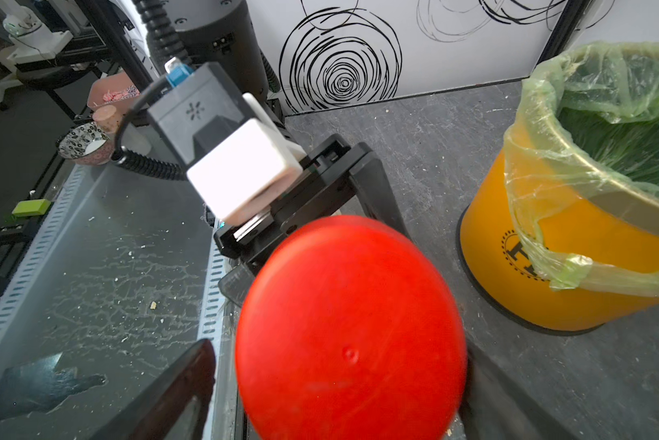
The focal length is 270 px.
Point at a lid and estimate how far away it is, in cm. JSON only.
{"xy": [350, 328], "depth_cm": 7.0}
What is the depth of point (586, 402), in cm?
34.1
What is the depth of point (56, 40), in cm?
96.3
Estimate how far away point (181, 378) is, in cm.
7.4
